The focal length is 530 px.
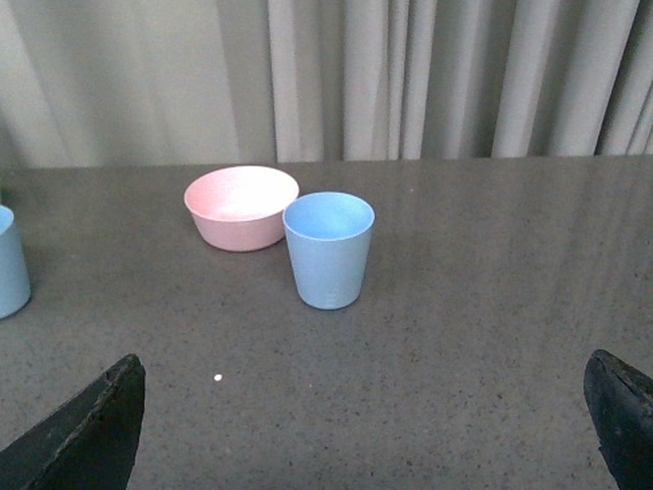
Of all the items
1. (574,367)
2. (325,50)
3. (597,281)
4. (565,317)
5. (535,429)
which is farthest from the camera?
(325,50)

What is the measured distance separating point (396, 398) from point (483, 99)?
488mm

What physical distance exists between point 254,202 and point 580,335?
0.36m

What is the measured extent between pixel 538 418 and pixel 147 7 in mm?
592

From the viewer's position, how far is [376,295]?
48.6cm

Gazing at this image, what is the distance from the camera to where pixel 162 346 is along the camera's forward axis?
43.1 cm

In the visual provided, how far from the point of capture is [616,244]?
0.55m

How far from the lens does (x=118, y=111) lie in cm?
71.0

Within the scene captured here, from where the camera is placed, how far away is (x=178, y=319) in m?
0.46

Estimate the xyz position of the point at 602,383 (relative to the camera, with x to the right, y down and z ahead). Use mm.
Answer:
(49, 25, 95)

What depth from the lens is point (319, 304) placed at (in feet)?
1.53

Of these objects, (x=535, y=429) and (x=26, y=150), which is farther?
(x=26, y=150)

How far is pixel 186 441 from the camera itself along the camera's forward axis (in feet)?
1.17

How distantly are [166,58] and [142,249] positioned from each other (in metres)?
0.26

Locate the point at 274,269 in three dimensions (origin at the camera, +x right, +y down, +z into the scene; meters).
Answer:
(-0.050, 0.024, 0.519)

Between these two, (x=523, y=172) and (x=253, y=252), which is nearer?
(x=253, y=252)

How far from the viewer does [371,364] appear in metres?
0.41

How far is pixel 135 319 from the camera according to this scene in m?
0.46

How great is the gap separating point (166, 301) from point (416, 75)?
1.331 ft

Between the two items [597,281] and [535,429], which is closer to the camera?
[535,429]

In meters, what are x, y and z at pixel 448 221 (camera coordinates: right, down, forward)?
(0.135, -0.026, 0.592)

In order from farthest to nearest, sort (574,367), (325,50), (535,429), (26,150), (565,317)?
(26,150) → (325,50) → (565,317) → (574,367) → (535,429)

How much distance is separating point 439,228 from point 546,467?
0.29m
